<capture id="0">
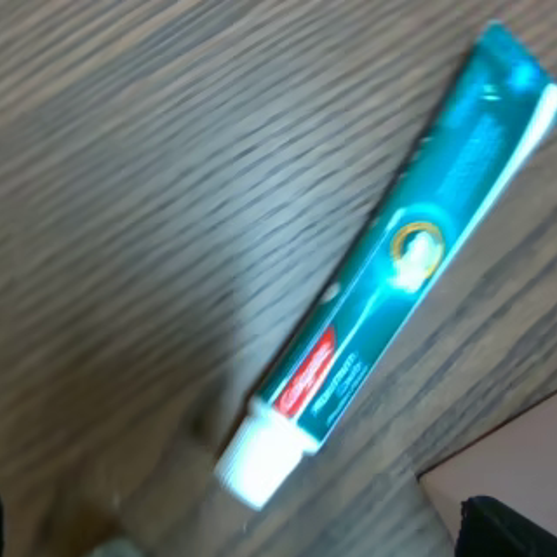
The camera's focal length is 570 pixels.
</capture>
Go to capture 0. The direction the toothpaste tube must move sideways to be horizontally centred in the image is left.
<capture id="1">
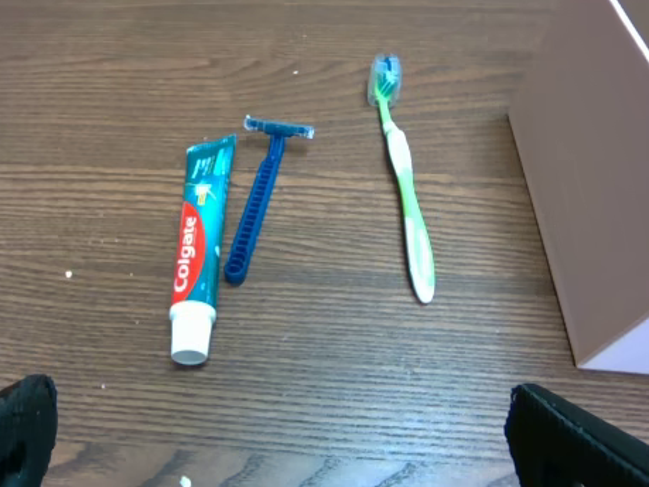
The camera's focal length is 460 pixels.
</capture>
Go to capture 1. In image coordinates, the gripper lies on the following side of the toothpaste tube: right.
